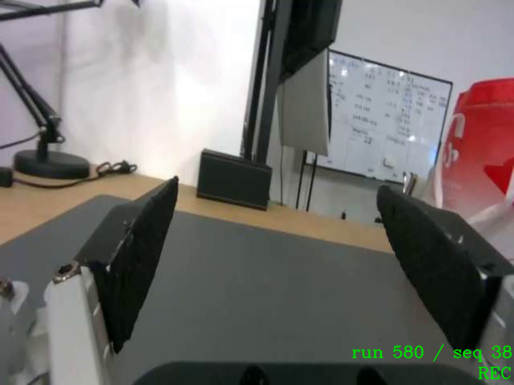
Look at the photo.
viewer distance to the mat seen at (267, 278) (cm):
38.8
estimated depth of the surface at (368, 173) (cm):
328.0
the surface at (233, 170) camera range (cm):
71.9
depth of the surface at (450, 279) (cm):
8.5
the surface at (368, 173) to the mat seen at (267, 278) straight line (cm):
321.2
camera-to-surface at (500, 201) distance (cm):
38.4
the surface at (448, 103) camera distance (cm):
312.8
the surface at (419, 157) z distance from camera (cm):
335.0
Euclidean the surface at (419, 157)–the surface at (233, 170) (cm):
340.6
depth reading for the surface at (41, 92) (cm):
71.0
